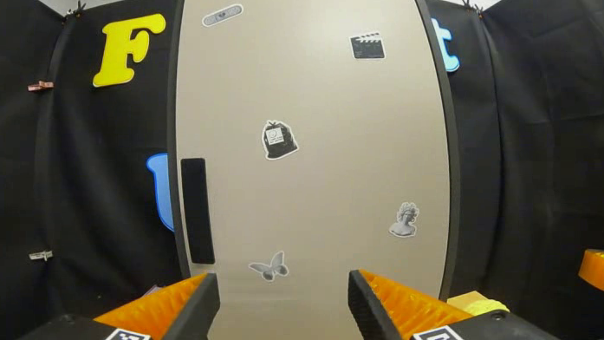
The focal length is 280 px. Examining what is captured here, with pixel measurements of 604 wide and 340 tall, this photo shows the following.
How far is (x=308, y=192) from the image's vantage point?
34.1cm

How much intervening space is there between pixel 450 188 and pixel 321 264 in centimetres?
20.4

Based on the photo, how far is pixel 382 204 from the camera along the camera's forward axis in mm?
342

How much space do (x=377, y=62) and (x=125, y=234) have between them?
3.033 feet

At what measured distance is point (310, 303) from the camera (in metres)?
0.347

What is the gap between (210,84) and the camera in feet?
1.100

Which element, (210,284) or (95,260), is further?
(95,260)

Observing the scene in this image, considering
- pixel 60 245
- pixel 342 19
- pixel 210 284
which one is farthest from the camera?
pixel 60 245

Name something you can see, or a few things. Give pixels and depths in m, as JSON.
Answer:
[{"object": "cabinet door", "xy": [309, 175], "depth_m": 0.340}]

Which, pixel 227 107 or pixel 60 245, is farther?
pixel 60 245

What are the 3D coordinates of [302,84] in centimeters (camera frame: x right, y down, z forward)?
(0.1, -12.2, 33.6)

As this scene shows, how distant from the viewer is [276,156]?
0.339 meters

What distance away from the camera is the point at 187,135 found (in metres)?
0.337

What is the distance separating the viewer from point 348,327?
13.78 inches

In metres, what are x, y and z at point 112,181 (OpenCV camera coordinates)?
(-0.627, 0.061, 0.769)

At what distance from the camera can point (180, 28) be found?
0.333 meters

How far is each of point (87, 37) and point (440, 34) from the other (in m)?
1.448

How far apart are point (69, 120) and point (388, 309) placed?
110.7cm
